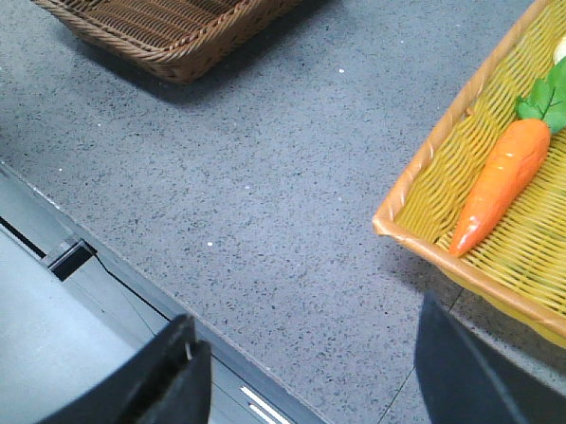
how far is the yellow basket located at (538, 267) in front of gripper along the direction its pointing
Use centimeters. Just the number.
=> 21.2
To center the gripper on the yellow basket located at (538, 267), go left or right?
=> right
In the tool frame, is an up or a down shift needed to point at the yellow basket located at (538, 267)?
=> down
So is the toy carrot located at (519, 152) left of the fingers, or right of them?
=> right
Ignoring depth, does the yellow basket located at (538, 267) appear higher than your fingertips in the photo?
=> yes
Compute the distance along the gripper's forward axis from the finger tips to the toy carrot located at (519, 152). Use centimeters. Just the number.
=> 25.9
